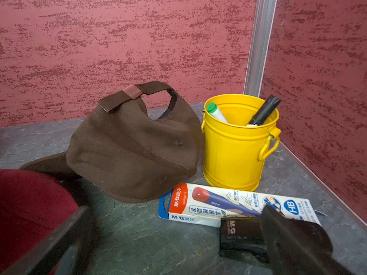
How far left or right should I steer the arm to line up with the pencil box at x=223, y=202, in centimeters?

6.2 centimeters to the right

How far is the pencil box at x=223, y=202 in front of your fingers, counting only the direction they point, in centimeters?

10.1 centimeters

